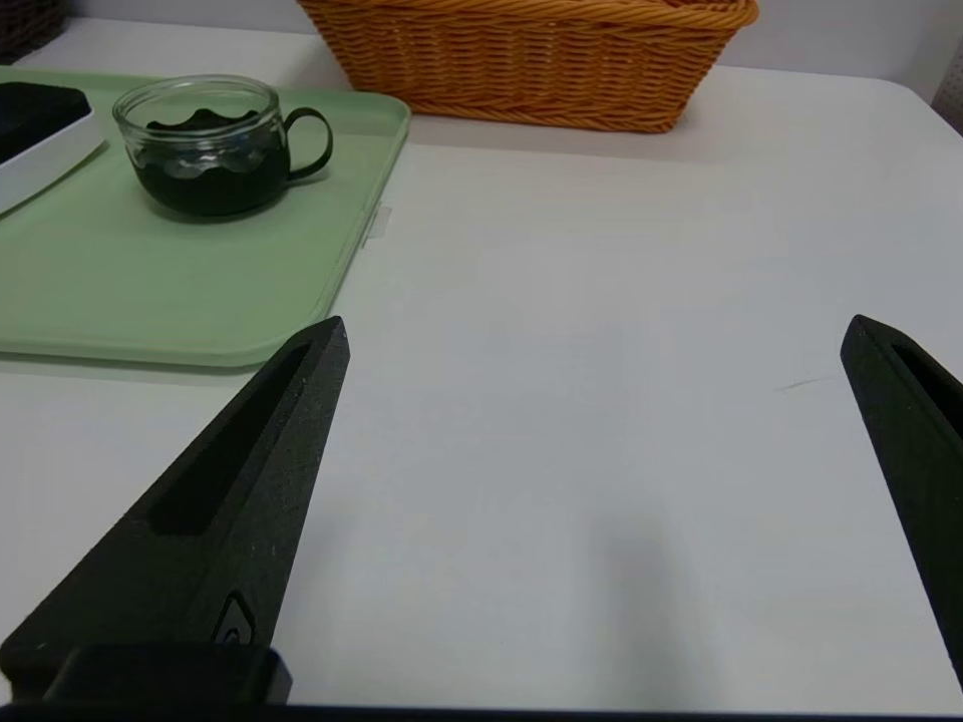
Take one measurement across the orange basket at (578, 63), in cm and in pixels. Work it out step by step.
Physical span ≈ 24.1 cm
Edges: (342, 66), (710, 66)
Span in pixels = 710 - 342 = 368 px
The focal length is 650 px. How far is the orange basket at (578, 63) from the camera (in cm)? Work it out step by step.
Depth = focal length × physical span / span in pixels = 650 × 24.1 / 368 = 42.6 cm
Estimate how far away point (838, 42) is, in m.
0.56
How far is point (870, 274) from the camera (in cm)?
34.5
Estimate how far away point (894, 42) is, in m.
0.56
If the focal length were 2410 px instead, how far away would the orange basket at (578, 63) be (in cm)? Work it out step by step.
Depth = focal length × physical span / span in pixels = 2410 × 24.1 / 368 = 157.8 cm
